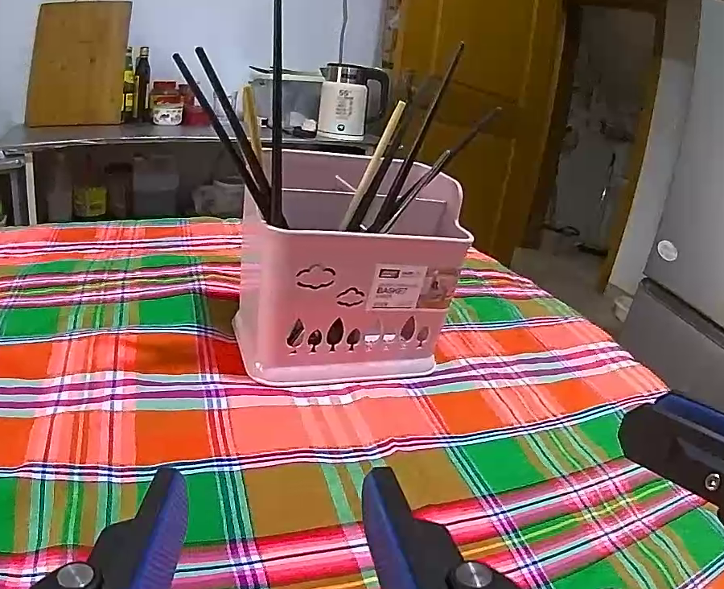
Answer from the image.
How far does point 46,137 lie from the point of view of this shot, in feet?
Answer:
roughly 3.6 ft
Which is the more faraway one, the basket seen at 349,289 or point 163,521?
Answer:
the basket seen at 349,289
I want to know how far point 545,106 is from the camera. [feet]
Answer:
roughly 6.5 ft
What's the range from the camera to point 225,539, in feet?
Answer:
roughly 0.7 ft
What's the length of the vector from point 46,137 to the basket seen at 349,289, in feet?
Answer:
roughly 4.0 ft
Point 490,211: how much farther than point 522,6, in feet?
Answer:
roughly 1.2 ft
